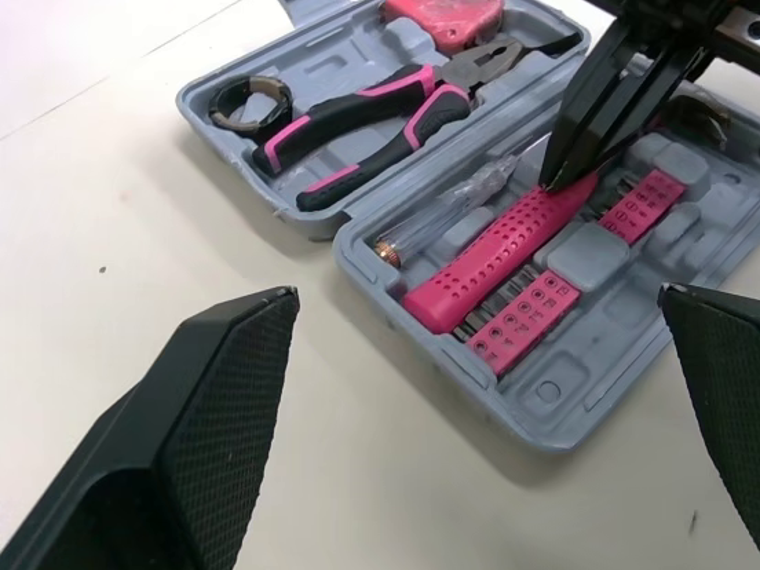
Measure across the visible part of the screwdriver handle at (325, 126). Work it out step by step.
Actual size ~ 10.0 cm
Edge pixels: (254, 160), (434, 74)
Apparent size = sqrt((434 - 254)**2 + (160 - 74)**2) = 199 px
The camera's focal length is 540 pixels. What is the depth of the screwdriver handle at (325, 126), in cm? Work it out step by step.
Depth = focal length * actual size / apparent size = 540 * 10.0 / 199 = 27.1 cm
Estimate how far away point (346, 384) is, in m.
0.202
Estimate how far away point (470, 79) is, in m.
0.281
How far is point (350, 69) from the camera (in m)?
0.297
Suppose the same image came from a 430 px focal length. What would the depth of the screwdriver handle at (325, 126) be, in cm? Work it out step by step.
Depth = focal length * actual size / apparent size = 430 * 10.0 / 199 = 21.6 cm
